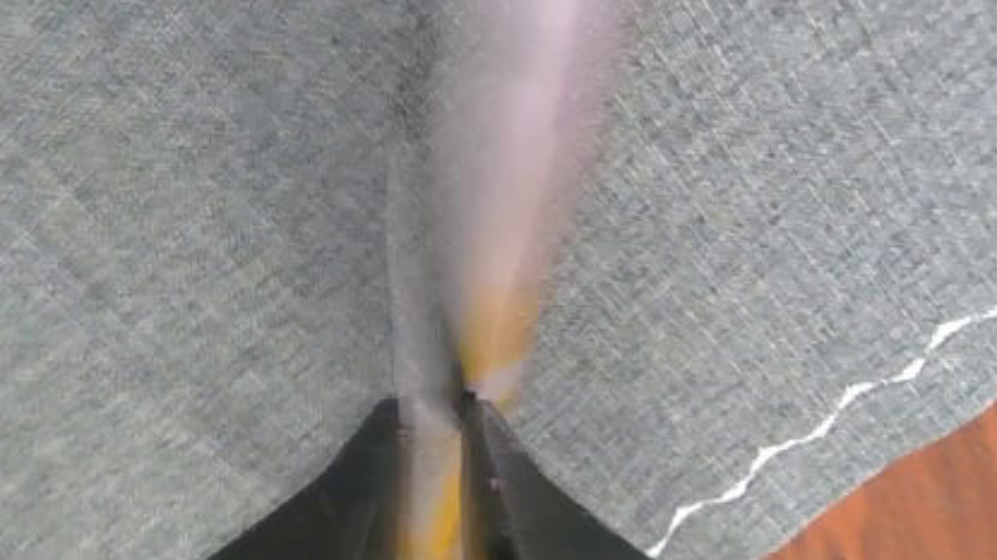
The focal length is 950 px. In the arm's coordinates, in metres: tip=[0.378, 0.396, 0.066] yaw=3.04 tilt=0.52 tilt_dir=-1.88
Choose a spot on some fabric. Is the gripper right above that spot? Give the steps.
Fabric: at (51, 6)
Spot straight below the gripper: (410, 307)
Gap right in the picture ≈ -0.061 m
Gap up in the picture ≈ 0.059 m
Picture right, in the arm's axes = (cos(yaw), sin(yaw)) = (cos(3.04), sin(3.04)) = (-0.995, 0.101)
Picture up, in the arm's axes = (-sin(yaw), cos(yaw)) = (-0.101, -0.995)
Move = gap right × picture right + gap up × picture up = -0.061 × (-0.995, 0.101) + 0.059 × (-0.101, -0.995) = (0.055, -0.065) m
Goal = tip + move = (0.378, 0.396) + (0.055, -0.065) = (0.433, 0.331) m
Length of the move = √(0.055² + (-0.065)²) = 0.085 m
Lined up (within 0.02 m)? 0.085 ≥ 0.02, so no
